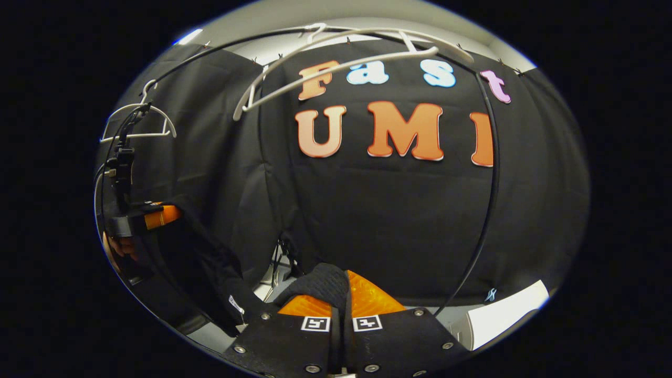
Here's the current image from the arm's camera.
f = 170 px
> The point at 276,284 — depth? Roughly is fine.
About 1.09 m.
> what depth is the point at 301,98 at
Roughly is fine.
It's about 0.92 m away.
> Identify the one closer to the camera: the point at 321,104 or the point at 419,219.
The point at 419,219 is nearer the lens.
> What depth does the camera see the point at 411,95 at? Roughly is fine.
About 0.67 m.
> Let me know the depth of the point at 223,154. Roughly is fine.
0.83 m.
